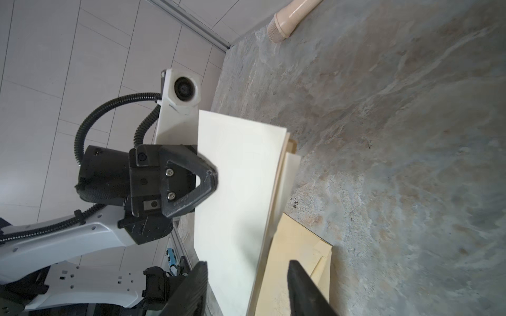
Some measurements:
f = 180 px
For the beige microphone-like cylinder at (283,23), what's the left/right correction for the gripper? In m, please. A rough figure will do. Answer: right: 0.09
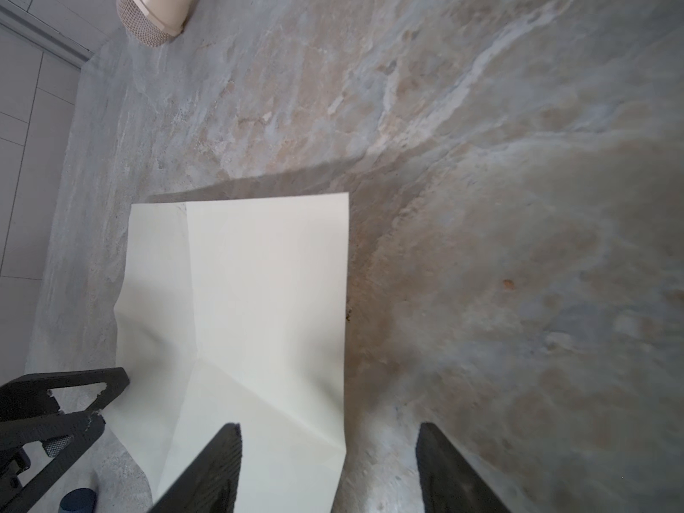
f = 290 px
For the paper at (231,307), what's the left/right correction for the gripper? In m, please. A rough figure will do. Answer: left: 0.06
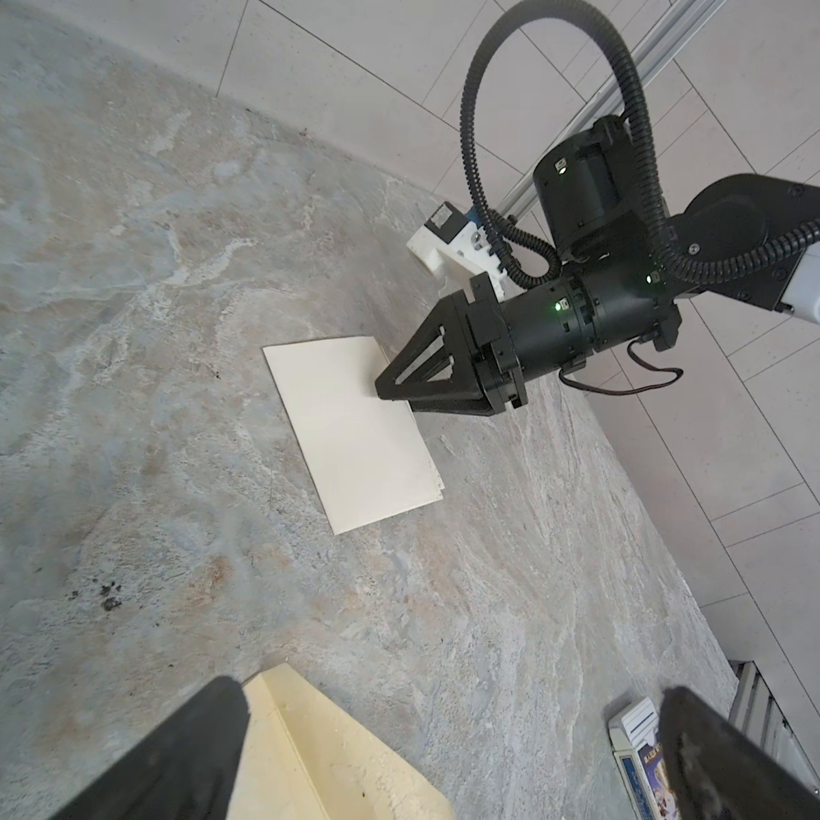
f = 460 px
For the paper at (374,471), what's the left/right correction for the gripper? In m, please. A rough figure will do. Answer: left: 0.05
